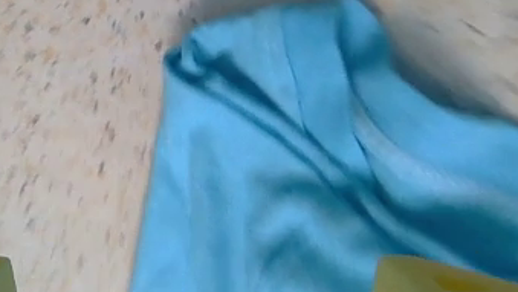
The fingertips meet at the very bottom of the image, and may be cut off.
Counting only the direction the gripper points, the blue shirt @ [303, 213] is ahead of the jaw tips by 6.7 cm.
Compared with the jaws, the blue shirt @ [303, 213] is off to the right.
